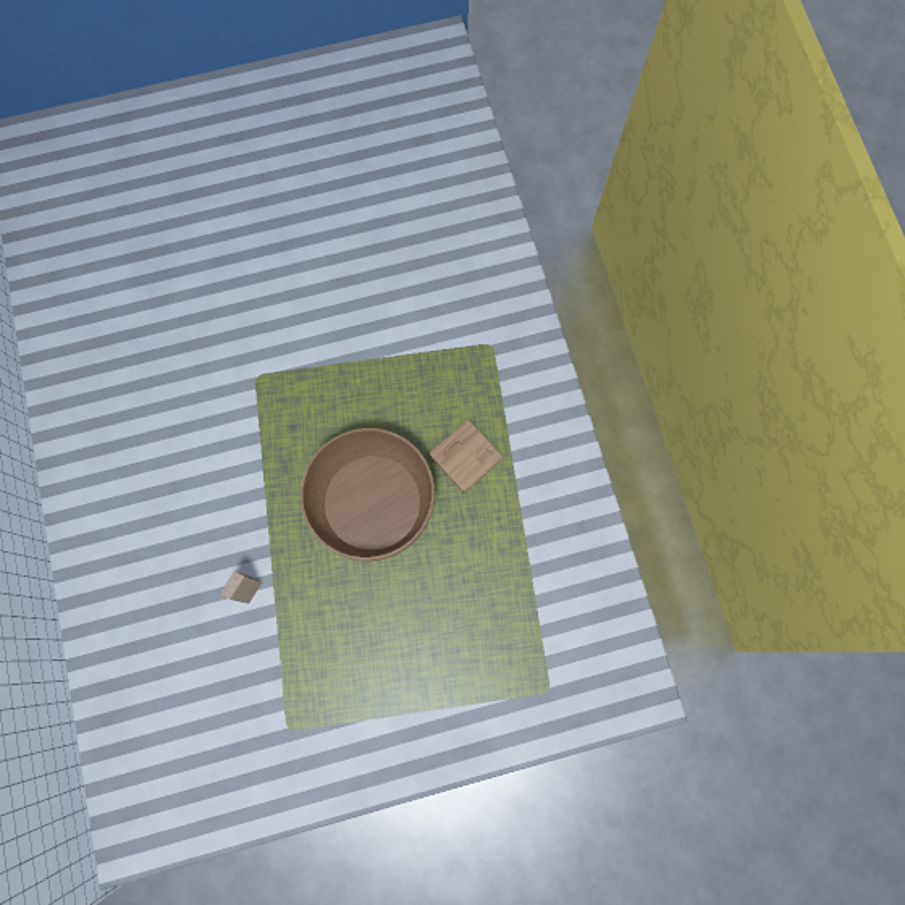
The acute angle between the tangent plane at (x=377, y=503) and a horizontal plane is 0 degrees.
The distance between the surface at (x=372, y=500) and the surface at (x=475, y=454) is 0.140 metres.
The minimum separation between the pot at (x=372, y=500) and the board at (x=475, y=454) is 0.024 metres.
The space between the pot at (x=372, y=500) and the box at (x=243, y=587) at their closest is 0.087 metres.
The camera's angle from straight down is 14 degrees.
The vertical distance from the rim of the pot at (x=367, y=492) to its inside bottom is 0.063 metres.
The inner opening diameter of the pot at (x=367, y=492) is 0.150 metres.
